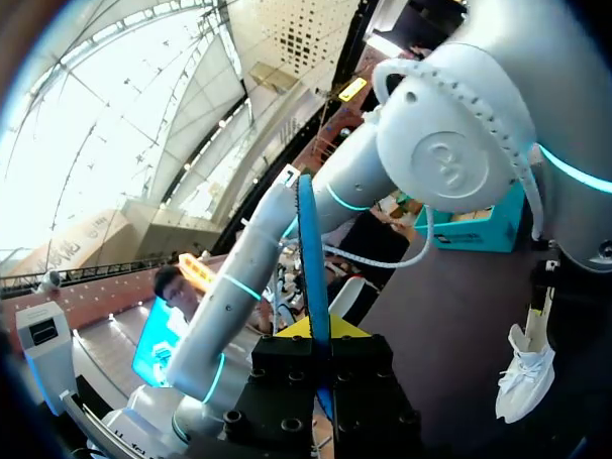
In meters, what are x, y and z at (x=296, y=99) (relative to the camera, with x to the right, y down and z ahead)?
(-0.371, -4.058, 5.744)

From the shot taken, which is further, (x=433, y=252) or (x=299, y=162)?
(x=299, y=162)

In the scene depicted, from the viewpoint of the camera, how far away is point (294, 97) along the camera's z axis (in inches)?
226.66

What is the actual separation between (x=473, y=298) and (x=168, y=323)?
1693 mm

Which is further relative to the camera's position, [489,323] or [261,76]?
[261,76]

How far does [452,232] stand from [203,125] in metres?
5.947

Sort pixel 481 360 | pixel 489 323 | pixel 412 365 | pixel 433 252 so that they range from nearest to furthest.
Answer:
pixel 481 360, pixel 489 323, pixel 412 365, pixel 433 252

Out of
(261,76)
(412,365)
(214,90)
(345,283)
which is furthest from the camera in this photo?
(261,76)

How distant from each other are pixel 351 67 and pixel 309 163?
3.684m

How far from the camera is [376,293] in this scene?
148.7cm

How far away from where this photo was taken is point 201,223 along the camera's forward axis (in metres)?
6.658

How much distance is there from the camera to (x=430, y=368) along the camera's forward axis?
0.393 meters

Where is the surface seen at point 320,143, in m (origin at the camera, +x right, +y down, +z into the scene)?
(0.470, -2.989, 6.971)

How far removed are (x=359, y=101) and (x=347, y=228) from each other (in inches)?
234.21

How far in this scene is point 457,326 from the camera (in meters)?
0.408

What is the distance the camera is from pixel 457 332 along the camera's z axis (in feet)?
1.290

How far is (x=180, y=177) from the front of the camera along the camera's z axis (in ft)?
16.473

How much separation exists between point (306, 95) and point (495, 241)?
7141mm

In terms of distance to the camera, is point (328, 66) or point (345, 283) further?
point (328, 66)

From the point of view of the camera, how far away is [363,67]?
5.081 metres

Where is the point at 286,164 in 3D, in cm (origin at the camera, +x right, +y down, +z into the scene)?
(-71.2, -227.1, 723.7)

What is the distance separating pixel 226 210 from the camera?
7.084 metres

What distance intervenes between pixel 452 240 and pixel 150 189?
231.29 inches
